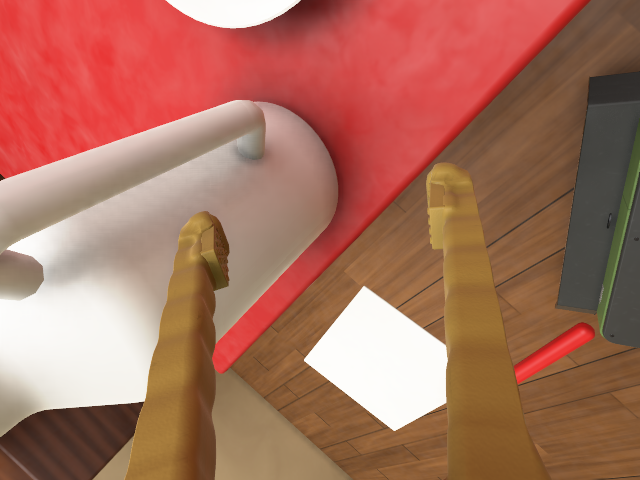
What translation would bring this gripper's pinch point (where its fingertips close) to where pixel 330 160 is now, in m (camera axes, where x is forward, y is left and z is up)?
(0.190, -0.009, 0.066)

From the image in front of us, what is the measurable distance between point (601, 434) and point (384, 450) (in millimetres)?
1136

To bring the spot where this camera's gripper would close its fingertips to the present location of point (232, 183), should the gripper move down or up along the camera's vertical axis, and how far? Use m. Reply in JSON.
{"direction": "up", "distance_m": 0.028}

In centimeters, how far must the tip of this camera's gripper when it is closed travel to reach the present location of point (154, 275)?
10.6

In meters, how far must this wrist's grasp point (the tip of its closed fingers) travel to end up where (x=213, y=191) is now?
0.110

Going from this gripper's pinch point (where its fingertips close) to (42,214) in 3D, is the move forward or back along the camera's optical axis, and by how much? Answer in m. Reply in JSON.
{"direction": "back", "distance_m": 0.037}

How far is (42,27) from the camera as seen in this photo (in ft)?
1.571

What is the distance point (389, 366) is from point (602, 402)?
122.2cm

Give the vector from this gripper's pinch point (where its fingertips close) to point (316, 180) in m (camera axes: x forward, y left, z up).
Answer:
(0.167, 0.005, 0.042)

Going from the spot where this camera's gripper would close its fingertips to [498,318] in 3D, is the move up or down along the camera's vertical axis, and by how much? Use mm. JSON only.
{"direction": "down", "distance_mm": 31}

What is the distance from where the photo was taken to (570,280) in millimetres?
926

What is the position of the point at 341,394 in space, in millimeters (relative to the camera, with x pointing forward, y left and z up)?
(2000, -120, -861)

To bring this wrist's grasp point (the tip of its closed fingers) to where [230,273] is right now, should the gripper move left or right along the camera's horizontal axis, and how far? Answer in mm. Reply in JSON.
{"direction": "left", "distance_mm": 64}

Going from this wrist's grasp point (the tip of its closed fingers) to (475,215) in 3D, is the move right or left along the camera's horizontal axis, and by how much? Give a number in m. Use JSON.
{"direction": "right", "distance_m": 0.051}

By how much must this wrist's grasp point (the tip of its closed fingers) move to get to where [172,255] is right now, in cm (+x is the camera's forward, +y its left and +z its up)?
(4.2, 9.0, -2.3)

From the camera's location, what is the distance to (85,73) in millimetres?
485

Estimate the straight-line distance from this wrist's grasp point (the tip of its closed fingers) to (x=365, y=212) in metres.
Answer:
0.218

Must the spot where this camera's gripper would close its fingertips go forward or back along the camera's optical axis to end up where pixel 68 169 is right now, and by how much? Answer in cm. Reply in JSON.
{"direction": "back", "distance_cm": 2.8}

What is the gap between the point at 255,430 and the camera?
2.352 metres

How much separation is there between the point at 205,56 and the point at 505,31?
28.6 centimetres
